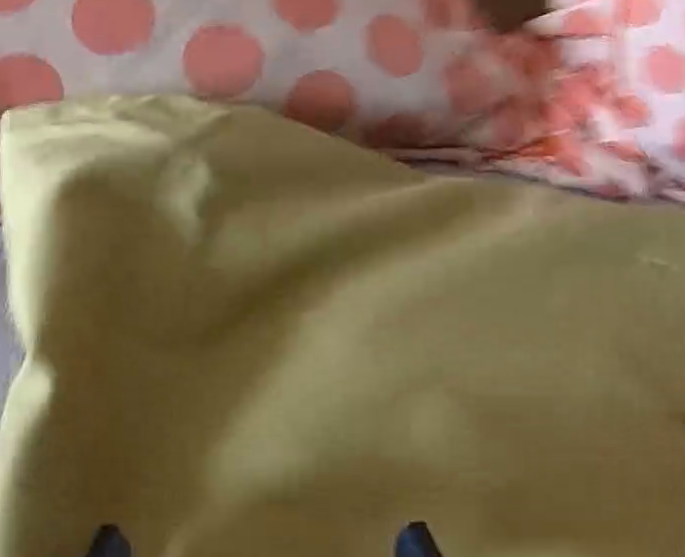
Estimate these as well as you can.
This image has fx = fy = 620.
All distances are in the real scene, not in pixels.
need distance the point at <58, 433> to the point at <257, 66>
It comes to 0.154 m.

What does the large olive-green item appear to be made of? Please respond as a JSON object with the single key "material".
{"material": "fabric"}

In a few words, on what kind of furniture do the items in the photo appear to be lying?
Apparently a bed

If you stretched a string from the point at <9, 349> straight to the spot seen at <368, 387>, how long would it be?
Straight line: 0.109 m.

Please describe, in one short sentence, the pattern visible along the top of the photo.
It consists of coral-pink polka dots on a whitish background.

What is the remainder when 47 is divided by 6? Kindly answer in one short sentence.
The remainder is 5.

